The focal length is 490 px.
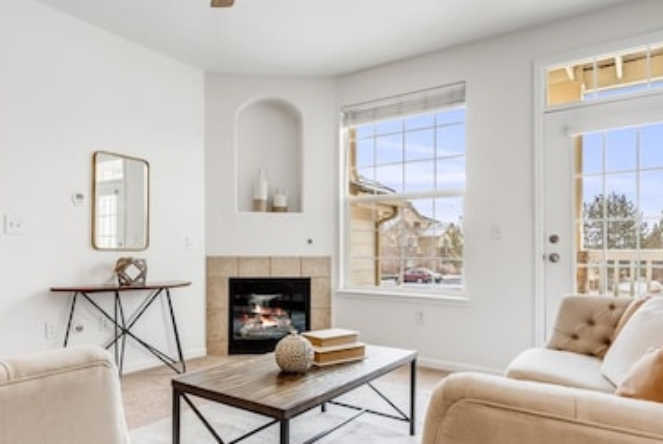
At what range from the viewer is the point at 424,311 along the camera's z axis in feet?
13.4

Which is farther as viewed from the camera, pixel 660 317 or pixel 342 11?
pixel 342 11

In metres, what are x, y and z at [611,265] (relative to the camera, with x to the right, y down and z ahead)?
(1.81, 0.30, 3.50)

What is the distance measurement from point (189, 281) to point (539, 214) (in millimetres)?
2710

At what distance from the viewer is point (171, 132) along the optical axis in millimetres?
3985

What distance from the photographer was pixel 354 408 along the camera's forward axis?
268 cm

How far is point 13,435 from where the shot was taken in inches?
32.0

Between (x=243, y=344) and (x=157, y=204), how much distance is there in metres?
1.48

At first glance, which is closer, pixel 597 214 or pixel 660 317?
pixel 660 317

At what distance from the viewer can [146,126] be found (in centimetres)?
377

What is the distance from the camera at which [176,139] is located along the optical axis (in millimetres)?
4034

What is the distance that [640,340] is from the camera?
1.95 m

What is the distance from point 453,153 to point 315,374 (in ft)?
8.63

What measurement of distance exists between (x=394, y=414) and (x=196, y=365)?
1.81 metres

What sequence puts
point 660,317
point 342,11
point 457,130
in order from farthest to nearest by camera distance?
point 457,130, point 342,11, point 660,317

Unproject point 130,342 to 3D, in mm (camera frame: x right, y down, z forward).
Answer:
(-1570, 934, 3532)

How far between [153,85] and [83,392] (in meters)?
3.40

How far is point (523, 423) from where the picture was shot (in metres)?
0.89

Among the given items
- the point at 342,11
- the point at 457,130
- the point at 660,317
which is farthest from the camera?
the point at 457,130

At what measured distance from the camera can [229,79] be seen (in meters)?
4.41

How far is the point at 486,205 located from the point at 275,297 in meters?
1.95

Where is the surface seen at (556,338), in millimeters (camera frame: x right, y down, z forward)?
(1127, 610, 2660)
